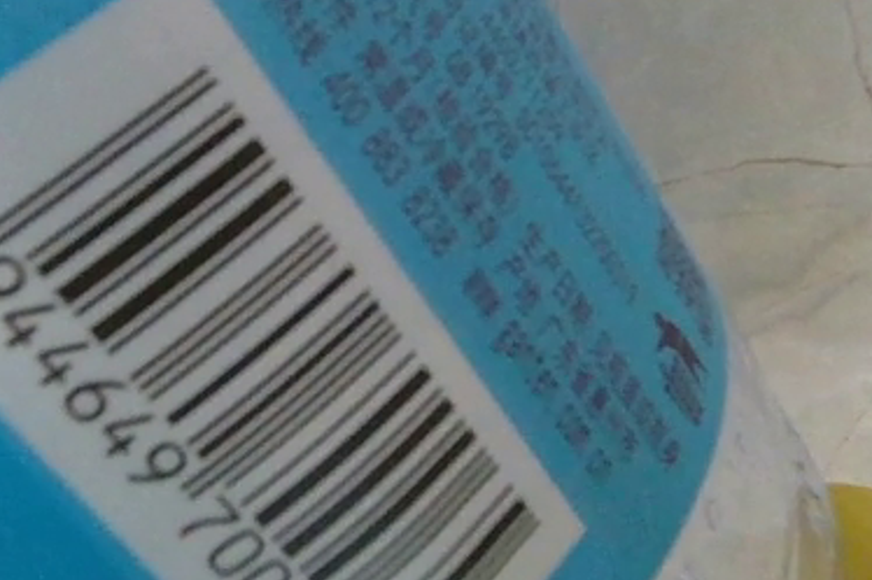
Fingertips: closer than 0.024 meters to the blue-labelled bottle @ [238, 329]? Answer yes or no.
no
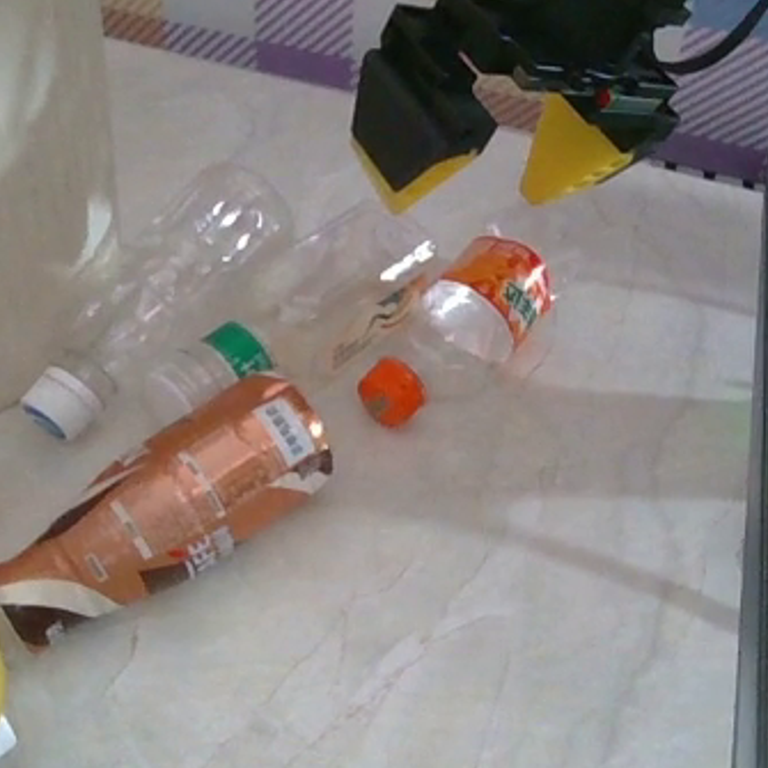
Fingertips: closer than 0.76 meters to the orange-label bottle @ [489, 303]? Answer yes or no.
yes
